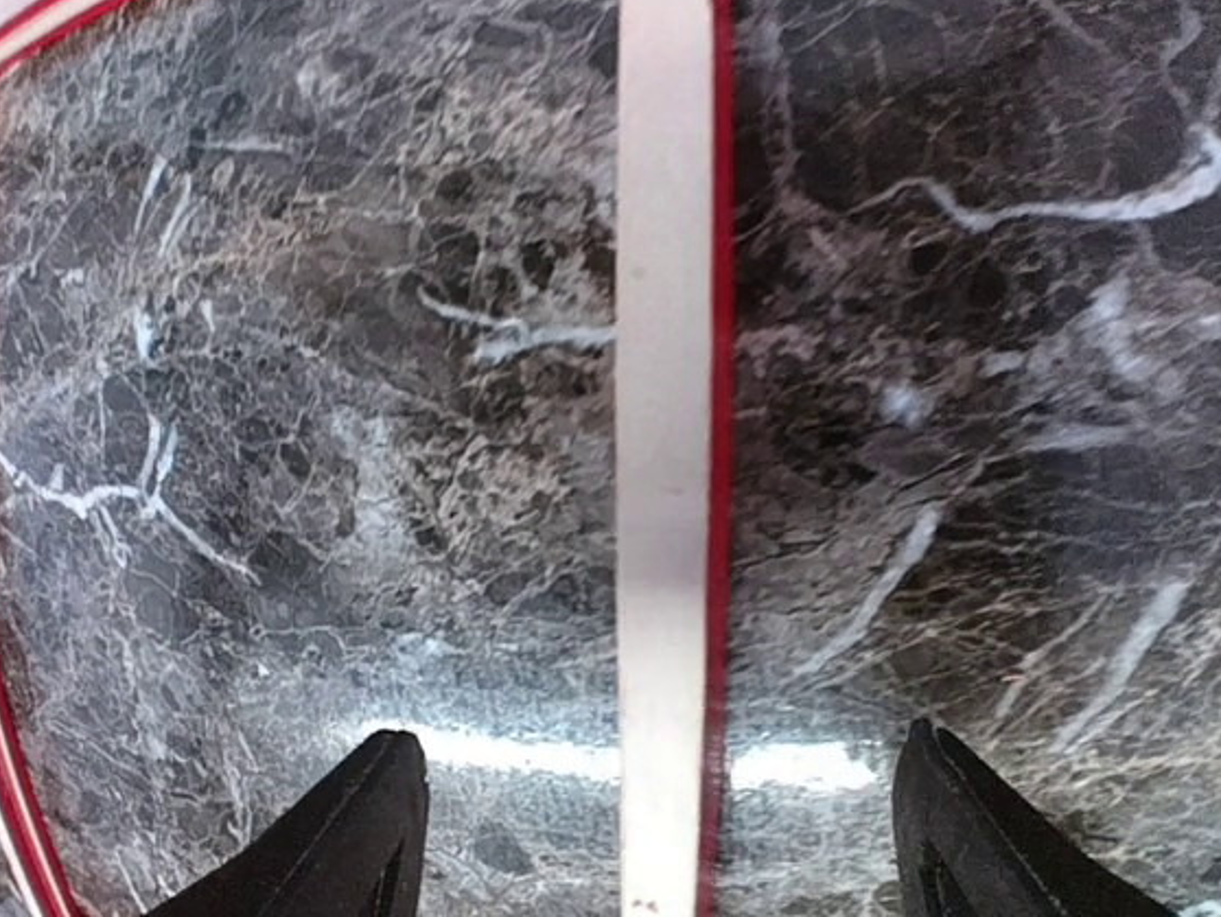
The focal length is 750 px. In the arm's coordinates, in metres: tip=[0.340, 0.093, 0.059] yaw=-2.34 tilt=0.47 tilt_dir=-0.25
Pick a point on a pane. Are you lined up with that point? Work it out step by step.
Pane: at (300, 392)
Going straight down, the gripper lands at: (702, 692)
Error right in the picture ~ -0.100 m
Error up in the picture ~ 0.050 m
Picture right, in the arm's axes = (cos(yaw), sin(yaw)) = (cos(-2.34), sin(-2.34)) = (-0.696, -0.718)
Picture up, in the arm's axes = (-sin(yaw), cos(yaw)) = (0.718, -0.696)
Move = error right * picture right + error up * picture up = -0.100 * (-0.696, -0.718) + 0.050 * (0.718, -0.696) = (0.105, 0.037) m
Goal = tip + move = (0.340, 0.093) + (0.105, 0.037) = (0.445, 0.130) m
Distance to move = sqrt(0.105**2 + 0.037**2) = 0.111 m
Lined up (within 0.02 m)? 0.111 >= 0.02, so no
